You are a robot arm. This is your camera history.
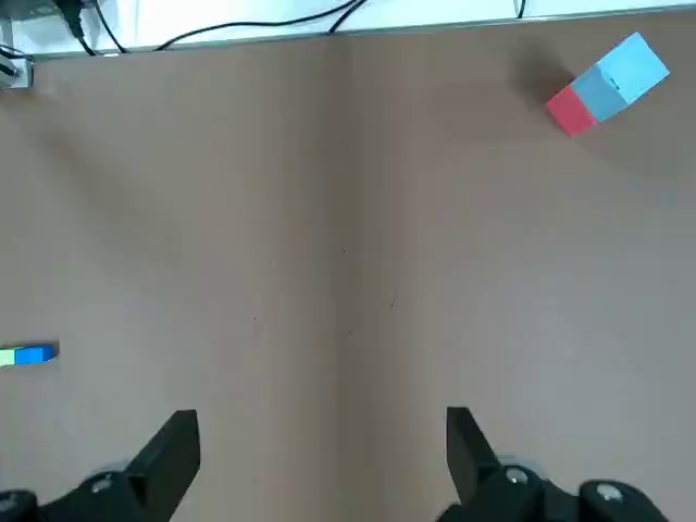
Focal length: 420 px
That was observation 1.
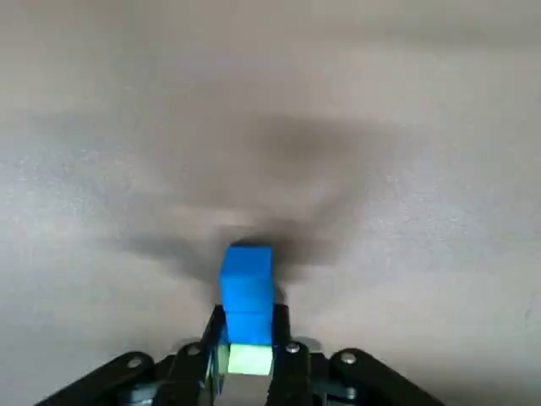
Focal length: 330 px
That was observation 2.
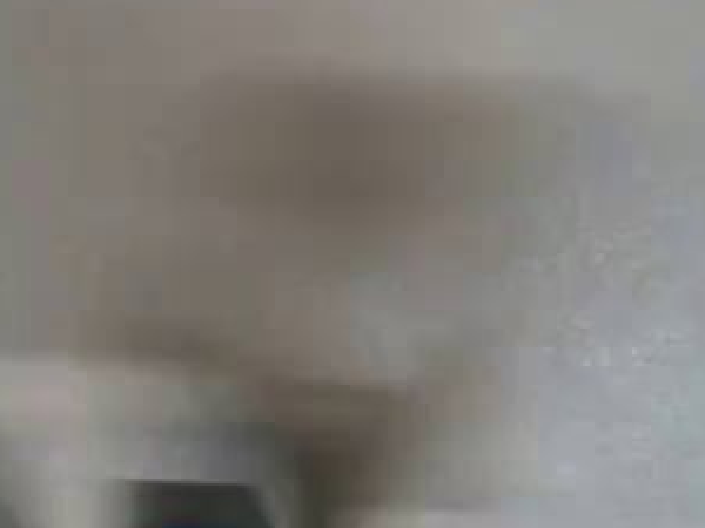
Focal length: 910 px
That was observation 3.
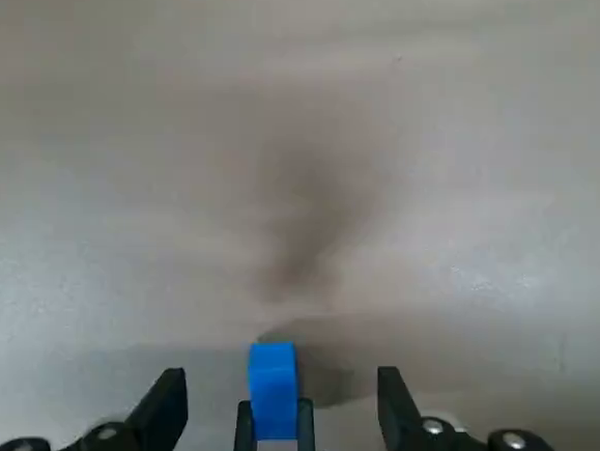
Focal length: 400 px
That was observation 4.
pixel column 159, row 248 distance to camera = 168 mm.
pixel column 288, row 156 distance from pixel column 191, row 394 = 123 mm.
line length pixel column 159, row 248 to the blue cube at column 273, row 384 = 72 mm.
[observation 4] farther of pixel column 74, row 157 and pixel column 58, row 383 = Pixel column 58, row 383.
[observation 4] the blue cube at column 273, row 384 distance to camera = 150 mm.
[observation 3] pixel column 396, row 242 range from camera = 123 mm.
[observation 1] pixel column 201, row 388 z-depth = 585 mm.
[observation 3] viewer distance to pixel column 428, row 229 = 123 mm.
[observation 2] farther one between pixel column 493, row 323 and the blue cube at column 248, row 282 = Pixel column 493, row 323.
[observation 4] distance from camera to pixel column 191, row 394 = 190 mm.
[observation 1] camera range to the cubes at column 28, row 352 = 564 mm.
